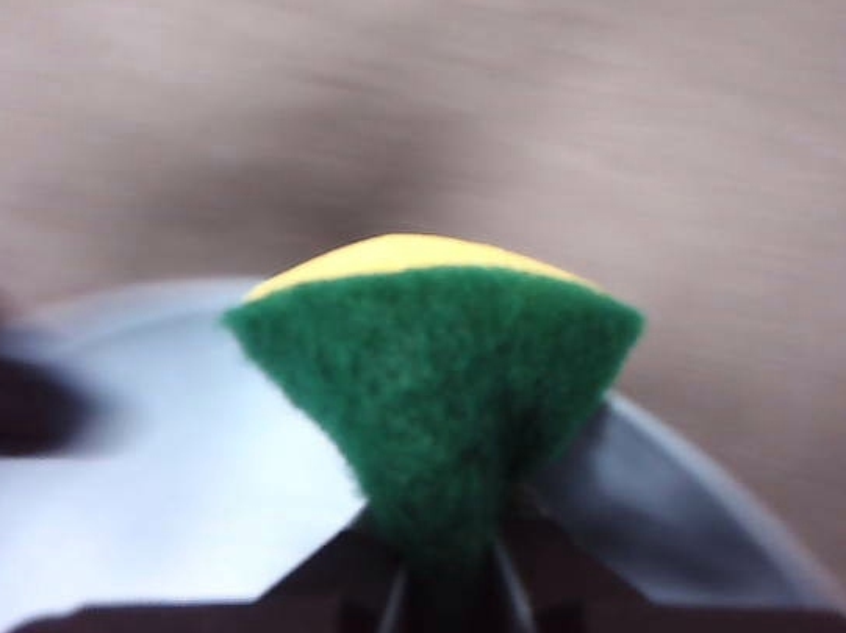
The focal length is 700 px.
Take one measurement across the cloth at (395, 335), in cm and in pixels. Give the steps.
Physical size ≈ 4.7 cm
Edges: (303, 262), (550, 457)
Size in the image = √((550 - 303)² + (457 - 262)²) = 315 px
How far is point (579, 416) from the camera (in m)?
0.11
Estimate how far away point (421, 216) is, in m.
0.28
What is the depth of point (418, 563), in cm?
9.3
